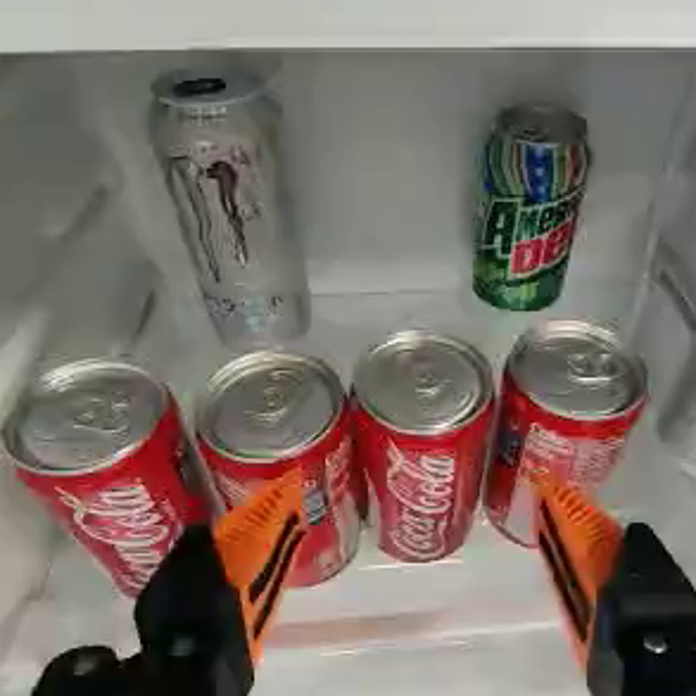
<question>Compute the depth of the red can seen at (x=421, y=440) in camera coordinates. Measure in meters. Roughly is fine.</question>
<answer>Somewhere near 0.21 m.</answer>
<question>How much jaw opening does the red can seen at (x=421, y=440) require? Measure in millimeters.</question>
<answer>51 mm</answer>
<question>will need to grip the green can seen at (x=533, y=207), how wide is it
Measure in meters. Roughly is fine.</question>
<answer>Best guess: 0.06 m.</answer>
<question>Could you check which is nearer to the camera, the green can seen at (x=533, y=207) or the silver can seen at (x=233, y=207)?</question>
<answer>The silver can, by the look of it.</answer>
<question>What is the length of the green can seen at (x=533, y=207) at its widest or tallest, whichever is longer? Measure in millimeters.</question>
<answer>About 127 mm.</answer>
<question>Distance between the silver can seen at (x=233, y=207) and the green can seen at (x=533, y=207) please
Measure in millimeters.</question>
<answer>My estimate is 171 mm.</answer>
